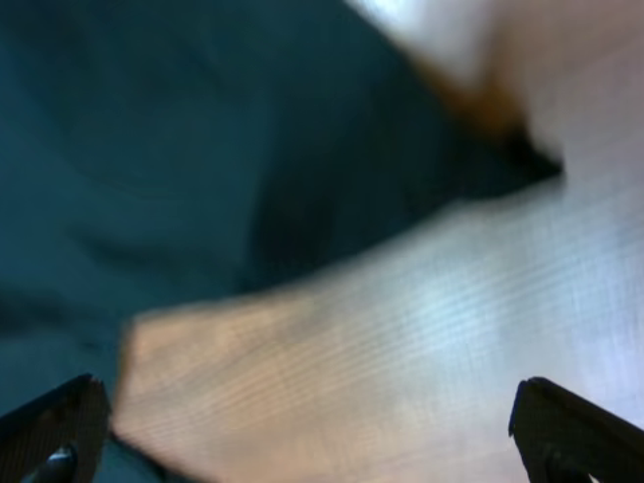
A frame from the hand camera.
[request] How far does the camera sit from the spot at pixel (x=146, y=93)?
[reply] 149 millimetres
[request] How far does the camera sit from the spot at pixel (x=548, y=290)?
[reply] 151 millimetres
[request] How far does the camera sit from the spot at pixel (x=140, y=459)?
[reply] 266 millimetres
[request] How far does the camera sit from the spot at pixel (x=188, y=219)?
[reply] 169 millimetres
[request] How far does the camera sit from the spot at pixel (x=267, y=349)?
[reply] 196 millimetres
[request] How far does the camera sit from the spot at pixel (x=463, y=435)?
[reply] 190 millimetres
